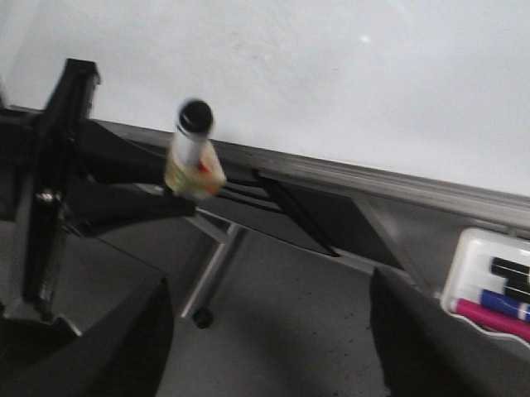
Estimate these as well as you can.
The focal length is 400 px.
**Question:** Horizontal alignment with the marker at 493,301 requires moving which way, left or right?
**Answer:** Right, judging by the image.

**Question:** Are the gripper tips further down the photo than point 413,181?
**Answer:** Yes.

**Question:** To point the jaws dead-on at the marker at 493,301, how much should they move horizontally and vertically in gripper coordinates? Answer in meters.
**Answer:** You'd move 0.195 meters to the right and 0.141 meters down.

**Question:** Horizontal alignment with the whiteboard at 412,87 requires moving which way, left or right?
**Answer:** Right, judging by the image.

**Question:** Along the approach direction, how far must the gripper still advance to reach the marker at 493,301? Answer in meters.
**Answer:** Approximately 0.192 meters.

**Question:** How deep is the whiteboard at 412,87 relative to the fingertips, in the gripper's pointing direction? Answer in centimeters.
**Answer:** About 15.5 centimeters.

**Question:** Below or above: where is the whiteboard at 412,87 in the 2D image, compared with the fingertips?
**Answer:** The whiteboard at 412,87 appears above the fingertips in the 2D image.

